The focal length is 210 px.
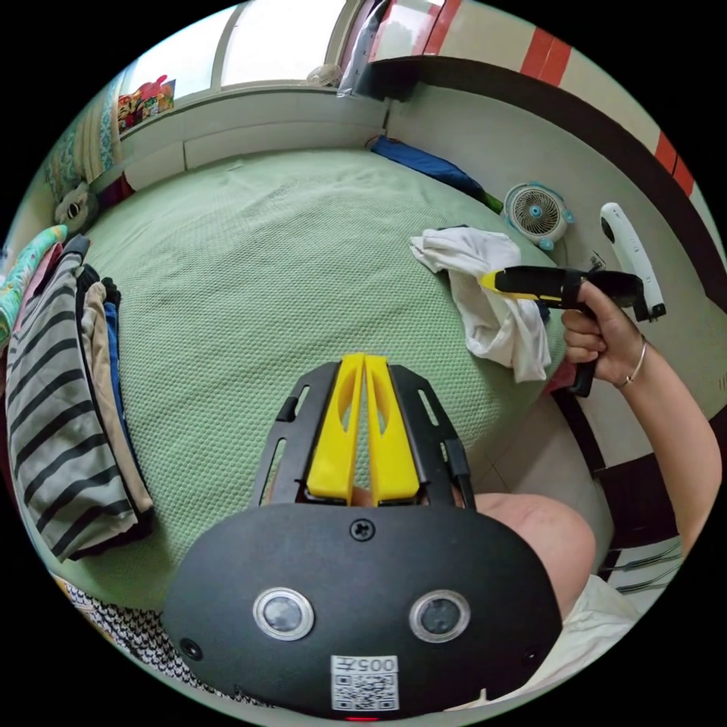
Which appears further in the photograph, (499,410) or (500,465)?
(500,465)

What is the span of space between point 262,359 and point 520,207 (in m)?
1.227

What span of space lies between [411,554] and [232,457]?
24.7 cm

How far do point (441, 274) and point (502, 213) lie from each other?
932 mm

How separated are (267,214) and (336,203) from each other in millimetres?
193

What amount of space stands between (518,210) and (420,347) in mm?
1042

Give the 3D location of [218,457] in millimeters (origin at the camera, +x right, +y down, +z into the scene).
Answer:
(-177, 105, 207)

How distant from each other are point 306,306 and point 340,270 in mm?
101

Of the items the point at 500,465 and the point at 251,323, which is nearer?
the point at 251,323

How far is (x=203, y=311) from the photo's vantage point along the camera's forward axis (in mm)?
277

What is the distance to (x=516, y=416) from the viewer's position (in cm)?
33.3

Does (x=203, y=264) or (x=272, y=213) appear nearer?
(x=203, y=264)

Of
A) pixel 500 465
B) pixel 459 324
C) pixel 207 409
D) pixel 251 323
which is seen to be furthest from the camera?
pixel 500 465

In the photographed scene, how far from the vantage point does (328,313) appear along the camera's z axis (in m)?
0.318

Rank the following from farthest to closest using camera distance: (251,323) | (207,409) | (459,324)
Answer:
(459,324) > (251,323) > (207,409)

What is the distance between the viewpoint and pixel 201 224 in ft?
1.214

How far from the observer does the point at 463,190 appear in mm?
836

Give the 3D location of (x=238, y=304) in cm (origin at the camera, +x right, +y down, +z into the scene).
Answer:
(-20.4, -10.6, 29.7)

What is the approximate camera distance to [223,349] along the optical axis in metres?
0.263

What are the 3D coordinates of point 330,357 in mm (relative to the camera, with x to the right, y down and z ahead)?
(-49, -18, 292)

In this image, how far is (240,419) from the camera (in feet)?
0.765

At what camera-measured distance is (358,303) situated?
0.334 meters

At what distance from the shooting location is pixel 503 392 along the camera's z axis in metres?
0.317
